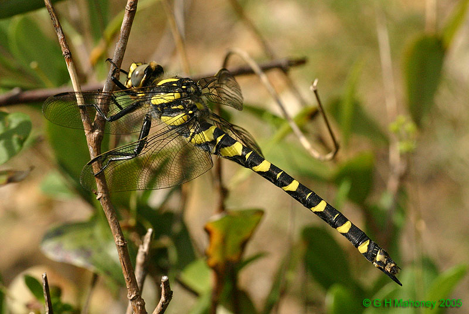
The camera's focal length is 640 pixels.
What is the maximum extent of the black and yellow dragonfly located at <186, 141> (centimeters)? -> about 8.8cm
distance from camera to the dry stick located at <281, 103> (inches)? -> about 6.2in
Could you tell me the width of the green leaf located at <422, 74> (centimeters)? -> about 1.0cm
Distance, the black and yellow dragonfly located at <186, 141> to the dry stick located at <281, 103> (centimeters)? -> about 2.5cm
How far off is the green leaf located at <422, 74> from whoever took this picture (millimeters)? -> about 175mm
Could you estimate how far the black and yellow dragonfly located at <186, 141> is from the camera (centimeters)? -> about 15.0cm
